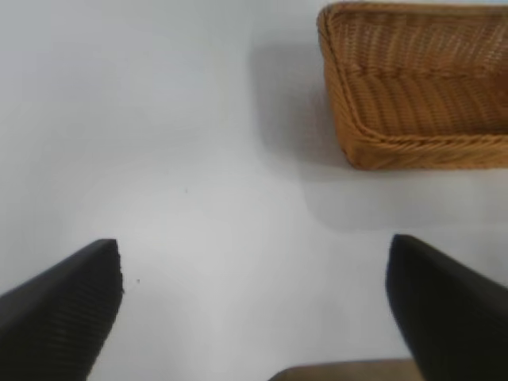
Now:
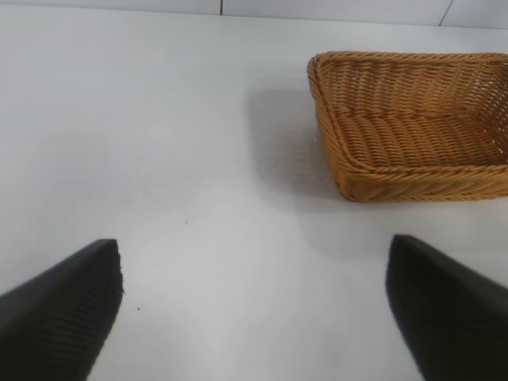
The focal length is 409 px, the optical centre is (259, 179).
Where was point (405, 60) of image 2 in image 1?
[424, 13]
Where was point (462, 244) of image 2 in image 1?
[470, 215]
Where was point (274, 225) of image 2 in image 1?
[276, 193]
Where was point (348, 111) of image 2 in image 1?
[359, 69]
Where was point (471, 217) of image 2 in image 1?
[482, 186]
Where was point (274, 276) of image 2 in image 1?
[275, 247]
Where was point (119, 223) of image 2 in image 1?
[115, 189]
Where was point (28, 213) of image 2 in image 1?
[19, 178]
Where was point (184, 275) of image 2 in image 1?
[183, 245]
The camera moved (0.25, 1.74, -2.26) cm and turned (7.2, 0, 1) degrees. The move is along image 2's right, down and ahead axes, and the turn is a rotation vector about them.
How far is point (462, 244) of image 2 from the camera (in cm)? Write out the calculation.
Match in image 1: (470, 215)
Lens distortion: small
Corrected for the turn = (470, 215) rotated by (-7.2, 0, -1) degrees = (475, 264)
Shift in y = 264 - 244 = 20 px
Pixels from centre = 264 - 179 = 85 px
Depth = (focal length * move down - pixels from centre * move ahead) / shift = (409 * 1.74 - 85 * (-2.26)) / 20 = (711.66 - (-192.1)) / 20 = 903.76 / 20 = 45.2 cm
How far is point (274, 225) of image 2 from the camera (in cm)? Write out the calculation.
Match in image 1: (276, 193)
Lens distortion: small
Corrected for the turn = (276, 193) rotated by (-7.2, 0, -1) degrees = (277, 245)
Shift in y = 245 - 225 = 20 px
Pixels from centre = 245 - 179 = 66 px
Depth = (focal length * move down - pixels from centre * move ahead) / shift = (409 * 1.74 - 66 * (-2.26)) / 20 = (711.66 - (-149.16)) / 20 = 860.82 / 20 = 43.0 cm
